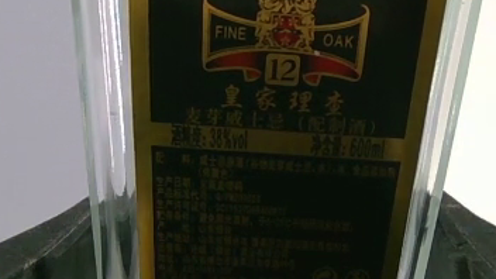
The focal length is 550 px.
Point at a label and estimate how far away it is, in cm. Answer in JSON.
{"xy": [283, 68], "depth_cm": 8.3}
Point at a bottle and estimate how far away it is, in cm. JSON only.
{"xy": [320, 48], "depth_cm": 8.1}
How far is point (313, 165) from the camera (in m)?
0.095
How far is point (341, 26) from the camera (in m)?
0.080
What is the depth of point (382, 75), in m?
0.083
